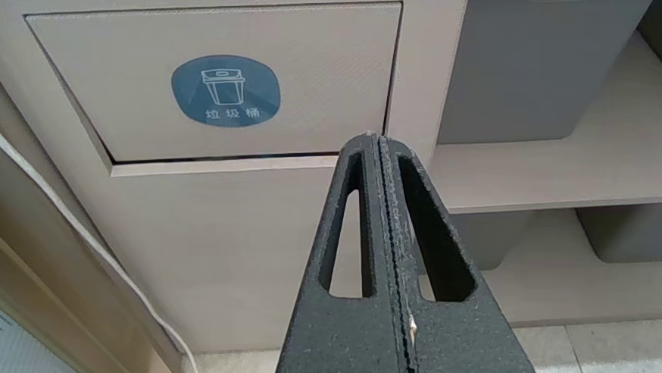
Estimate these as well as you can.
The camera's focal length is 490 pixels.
What's the as-the-crow-flies distance from the spot at pixel 172,304 to the spot at pixel 354,36? Report lengths in millimetres. Digits only.
561
Tell me the distance from the viewpoint to the spot at pixel 417,75. Report lengths in millimetres. Digits only.
461
distance the spot at pixel 417,75 and the spot at pixel 330,101
Report lengths in millimetres. Digits only.
89
The spot at pixel 354,36 vs the spot at pixel 172,304: is the first one farther from the camera?
No
